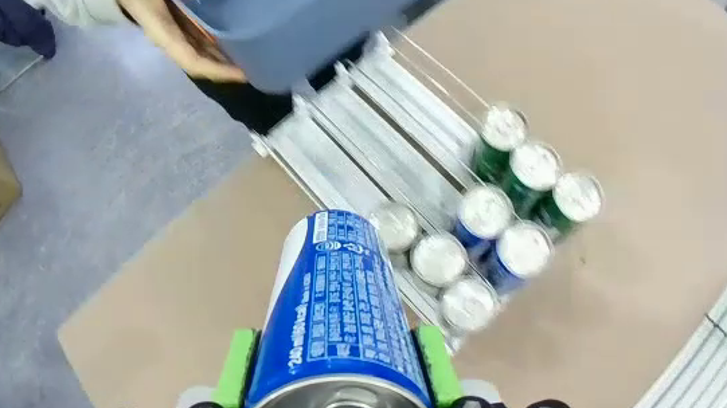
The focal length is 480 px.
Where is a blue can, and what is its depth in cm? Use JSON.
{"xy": [333, 338], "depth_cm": 11.3}
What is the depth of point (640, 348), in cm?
50.0
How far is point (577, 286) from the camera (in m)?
0.54
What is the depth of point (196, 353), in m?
0.59
